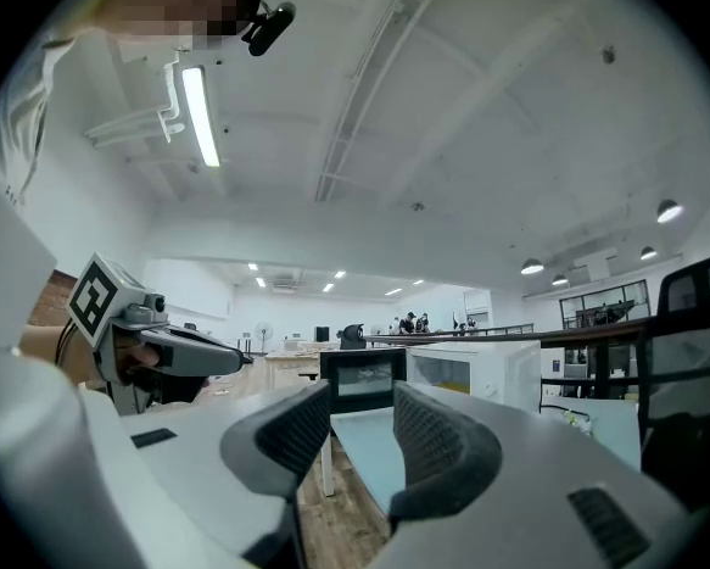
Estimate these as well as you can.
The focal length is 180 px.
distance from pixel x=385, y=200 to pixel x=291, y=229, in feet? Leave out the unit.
5.6
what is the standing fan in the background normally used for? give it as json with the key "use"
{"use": "moving air to cool a room"}
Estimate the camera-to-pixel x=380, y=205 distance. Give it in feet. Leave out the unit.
10.8
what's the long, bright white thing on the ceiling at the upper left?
it's a tube-style ceiling light.
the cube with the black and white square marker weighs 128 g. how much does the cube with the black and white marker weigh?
128 g
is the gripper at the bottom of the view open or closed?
it's open
